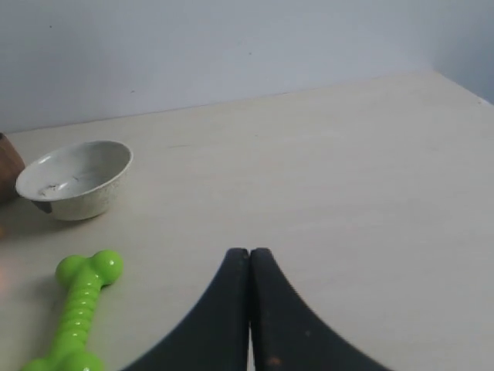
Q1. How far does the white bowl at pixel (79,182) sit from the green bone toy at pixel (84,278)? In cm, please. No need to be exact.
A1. 20cm.

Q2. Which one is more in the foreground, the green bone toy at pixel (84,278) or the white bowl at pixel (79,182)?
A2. The green bone toy.

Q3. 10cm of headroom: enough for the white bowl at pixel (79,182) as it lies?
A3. Yes.

